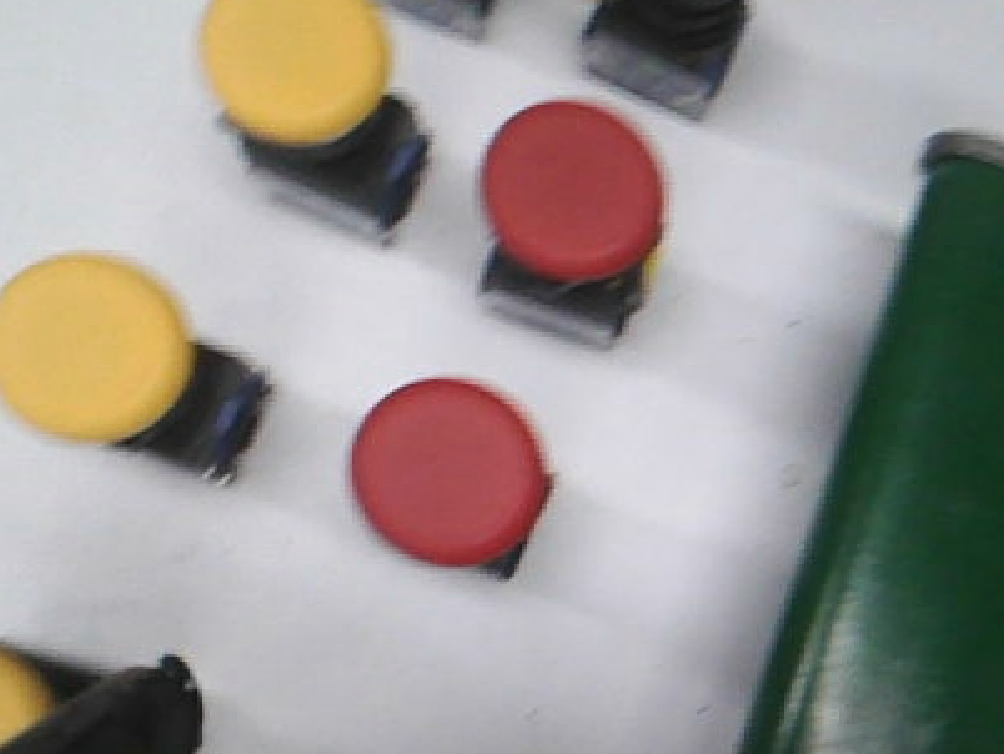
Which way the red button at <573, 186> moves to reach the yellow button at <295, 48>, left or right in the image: left.
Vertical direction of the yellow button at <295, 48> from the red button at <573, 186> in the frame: up
